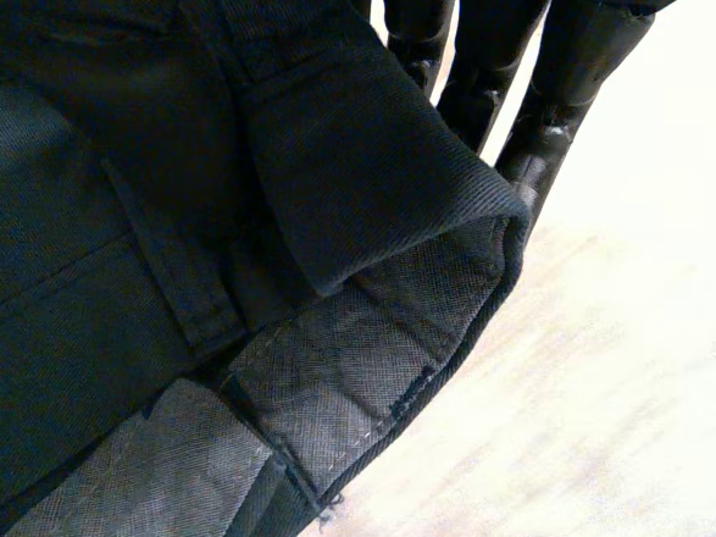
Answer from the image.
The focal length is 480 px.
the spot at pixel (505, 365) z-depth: 45 cm
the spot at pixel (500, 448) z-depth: 45 cm
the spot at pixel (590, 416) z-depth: 44 cm
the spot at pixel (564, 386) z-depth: 44 cm
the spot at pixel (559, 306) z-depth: 45 cm
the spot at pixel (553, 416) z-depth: 44 cm
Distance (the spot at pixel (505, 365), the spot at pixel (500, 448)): 8 cm
